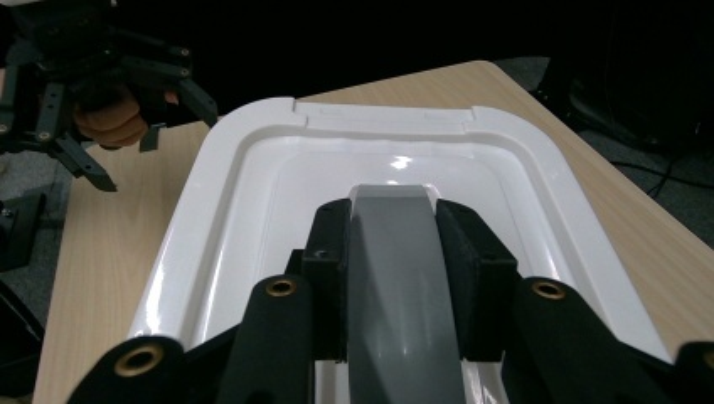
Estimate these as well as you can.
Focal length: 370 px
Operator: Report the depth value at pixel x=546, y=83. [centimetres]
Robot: 149.9
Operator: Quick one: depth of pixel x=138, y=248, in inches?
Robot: 14.3
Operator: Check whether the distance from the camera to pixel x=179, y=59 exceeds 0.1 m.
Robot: Yes
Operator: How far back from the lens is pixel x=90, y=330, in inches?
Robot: 12.2
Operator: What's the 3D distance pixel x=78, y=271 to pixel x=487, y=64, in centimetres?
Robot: 60.0
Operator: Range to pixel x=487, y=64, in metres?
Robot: 0.580
